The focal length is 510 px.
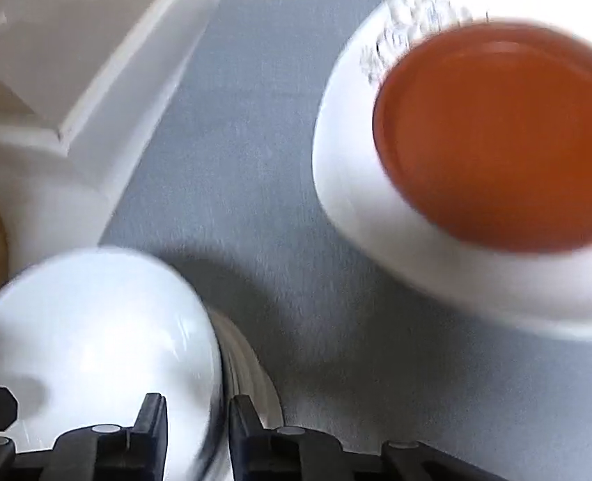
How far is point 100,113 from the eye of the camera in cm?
31.7

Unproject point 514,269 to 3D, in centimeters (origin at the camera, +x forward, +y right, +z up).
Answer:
(21.5, 9.8, -1.1)

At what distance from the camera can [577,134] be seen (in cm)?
23.9

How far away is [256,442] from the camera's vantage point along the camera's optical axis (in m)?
0.096

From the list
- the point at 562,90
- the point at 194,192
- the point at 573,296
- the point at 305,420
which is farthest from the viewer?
the point at 194,192

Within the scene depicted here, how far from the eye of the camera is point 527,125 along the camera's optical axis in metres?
0.251

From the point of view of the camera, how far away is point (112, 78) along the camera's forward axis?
1.045ft

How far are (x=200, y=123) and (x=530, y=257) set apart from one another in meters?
0.224

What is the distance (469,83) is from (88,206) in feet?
0.871

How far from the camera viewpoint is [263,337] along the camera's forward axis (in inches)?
10.04

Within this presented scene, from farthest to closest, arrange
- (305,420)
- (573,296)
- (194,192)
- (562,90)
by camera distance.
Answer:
(194,192), (562,90), (305,420), (573,296)

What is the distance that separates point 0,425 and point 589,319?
0.234m

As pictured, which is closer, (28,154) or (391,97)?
(391,97)

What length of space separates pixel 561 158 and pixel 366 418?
0.527 feet

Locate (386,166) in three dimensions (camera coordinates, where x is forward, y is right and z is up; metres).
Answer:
(0.248, 0.045, 0.036)

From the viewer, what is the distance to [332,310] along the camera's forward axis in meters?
0.251

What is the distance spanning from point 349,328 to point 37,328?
0.141m

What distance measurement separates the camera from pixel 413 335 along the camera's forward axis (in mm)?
233

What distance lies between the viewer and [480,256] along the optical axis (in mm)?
220

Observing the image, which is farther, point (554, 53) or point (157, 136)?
point (157, 136)

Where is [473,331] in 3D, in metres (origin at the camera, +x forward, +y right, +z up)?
(0.224, 0.083, -0.040)

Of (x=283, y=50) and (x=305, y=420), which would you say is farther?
(x=283, y=50)

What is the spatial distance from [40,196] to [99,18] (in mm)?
152
